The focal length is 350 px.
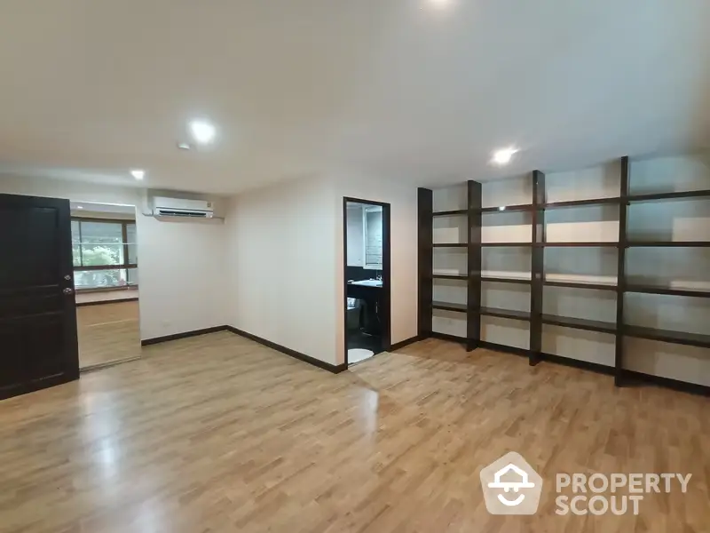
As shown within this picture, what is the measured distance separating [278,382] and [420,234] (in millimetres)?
2981

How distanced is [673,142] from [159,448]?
502 centimetres

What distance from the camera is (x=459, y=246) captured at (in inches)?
198

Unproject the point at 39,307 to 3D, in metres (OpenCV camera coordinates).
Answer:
(-3.52, 0.46, 3.87)

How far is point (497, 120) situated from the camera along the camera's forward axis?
252 centimetres

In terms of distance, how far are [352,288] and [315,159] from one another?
2869 mm

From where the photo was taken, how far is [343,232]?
4.18m

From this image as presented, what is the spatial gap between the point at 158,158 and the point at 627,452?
4739 millimetres

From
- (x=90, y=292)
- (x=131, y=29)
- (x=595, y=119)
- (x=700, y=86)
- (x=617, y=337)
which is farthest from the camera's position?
(x=90, y=292)

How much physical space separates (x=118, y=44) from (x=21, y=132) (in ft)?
6.18

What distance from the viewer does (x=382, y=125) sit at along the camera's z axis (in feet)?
8.52

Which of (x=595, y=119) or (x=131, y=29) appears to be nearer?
(x=131, y=29)

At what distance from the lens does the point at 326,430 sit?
2.88 meters

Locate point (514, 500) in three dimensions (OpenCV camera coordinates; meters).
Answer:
(0.96, 1.41, 2.09)

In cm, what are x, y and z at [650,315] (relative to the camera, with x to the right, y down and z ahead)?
(324, 54, 381)

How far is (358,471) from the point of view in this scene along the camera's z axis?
2.36m

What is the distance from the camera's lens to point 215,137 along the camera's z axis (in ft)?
9.23

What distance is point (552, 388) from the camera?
3.69 meters

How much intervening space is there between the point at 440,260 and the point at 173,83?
4.45 meters

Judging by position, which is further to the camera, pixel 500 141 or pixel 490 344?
pixel 490 344

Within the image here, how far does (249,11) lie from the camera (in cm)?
134

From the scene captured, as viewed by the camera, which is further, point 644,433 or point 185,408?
point 185,408

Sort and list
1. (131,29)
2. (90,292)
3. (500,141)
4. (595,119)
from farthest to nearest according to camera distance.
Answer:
(90,292) > (500,141) > (595,119) > (131,29)
